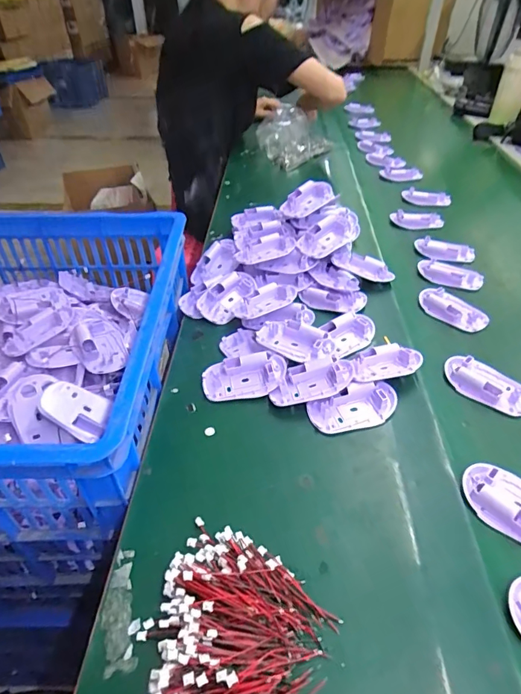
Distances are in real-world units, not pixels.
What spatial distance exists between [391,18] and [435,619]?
1785mm

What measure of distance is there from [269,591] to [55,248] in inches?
24.43

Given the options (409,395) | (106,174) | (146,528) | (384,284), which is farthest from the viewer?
(106,174)

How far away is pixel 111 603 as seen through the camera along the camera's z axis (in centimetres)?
33.4

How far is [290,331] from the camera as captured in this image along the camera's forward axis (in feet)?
1.741

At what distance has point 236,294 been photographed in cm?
60.9

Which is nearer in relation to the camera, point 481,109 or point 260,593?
point 260,593

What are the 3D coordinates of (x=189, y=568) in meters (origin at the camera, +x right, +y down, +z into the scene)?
(-0.055, 0.171, 0.332)

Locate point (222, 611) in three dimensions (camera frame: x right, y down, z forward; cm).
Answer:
(-2.7, 19.3, 31.4)

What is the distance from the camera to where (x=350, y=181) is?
900 mm

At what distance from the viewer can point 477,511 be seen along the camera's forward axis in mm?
386

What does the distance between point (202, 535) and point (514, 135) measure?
1208 mm

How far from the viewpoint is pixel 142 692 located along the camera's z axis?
0.947ft

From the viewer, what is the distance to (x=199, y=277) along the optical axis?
655 millimetres

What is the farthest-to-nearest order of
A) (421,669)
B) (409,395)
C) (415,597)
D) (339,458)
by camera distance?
1. (409,395)
2. (339,458)
3. (415,597)
4. (421,669)

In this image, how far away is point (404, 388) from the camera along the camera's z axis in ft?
1.584

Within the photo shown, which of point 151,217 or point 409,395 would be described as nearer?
point 409,395

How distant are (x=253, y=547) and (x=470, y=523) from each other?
0.189 meters

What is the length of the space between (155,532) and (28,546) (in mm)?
223

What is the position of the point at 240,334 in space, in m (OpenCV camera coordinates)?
(-0.026, -0.017, 0.561)

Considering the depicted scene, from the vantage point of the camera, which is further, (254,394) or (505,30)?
(505,30)

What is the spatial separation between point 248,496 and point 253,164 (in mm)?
829

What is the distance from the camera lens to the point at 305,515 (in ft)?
1.252
